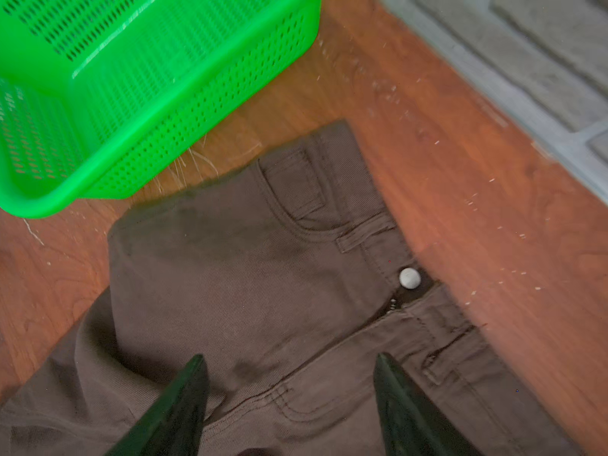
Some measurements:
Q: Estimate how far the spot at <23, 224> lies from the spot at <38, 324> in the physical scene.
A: ~0.129 m
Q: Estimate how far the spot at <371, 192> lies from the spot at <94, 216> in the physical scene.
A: ~0.333 m
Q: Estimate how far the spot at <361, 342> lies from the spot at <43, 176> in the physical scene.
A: ~0.356 m
